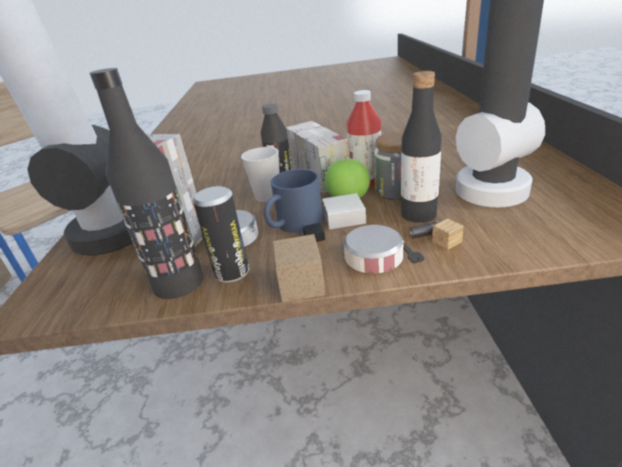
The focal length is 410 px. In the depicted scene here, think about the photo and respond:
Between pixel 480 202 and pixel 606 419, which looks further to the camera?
pixel 606 419

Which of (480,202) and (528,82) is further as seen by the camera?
(480,202)

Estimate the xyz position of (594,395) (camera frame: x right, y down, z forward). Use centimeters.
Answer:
(59.2, 33.7, 85.1)

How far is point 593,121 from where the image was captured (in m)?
0.75

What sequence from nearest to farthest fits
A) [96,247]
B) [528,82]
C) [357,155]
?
[528,82] → [96,247] → [357,155]

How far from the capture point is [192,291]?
0.59 meters

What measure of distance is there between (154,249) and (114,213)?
0.23 meters

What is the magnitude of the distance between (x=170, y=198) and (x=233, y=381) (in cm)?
93.1

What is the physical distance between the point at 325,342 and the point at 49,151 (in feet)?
3.36

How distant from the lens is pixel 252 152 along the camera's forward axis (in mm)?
806

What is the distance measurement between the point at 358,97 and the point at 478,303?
961 mm

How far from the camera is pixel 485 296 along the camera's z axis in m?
1.34

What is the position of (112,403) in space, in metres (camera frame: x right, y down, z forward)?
(-0.621, 0.531, 1.273)

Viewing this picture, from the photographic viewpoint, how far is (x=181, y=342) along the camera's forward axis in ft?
4.81

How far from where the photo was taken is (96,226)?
70.4 cm

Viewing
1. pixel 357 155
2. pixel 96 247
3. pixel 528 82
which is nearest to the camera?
pixel 528 82

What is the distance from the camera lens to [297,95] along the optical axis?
154.9cm

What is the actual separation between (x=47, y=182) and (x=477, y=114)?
0.69 metres

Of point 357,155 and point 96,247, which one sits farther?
point 357,155

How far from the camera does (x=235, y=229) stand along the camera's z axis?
560mm

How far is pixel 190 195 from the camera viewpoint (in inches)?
26.33

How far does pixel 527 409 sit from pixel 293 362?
68.7cm

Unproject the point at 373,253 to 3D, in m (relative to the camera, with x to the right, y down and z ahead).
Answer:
(0.086, 0.027, 0.560)
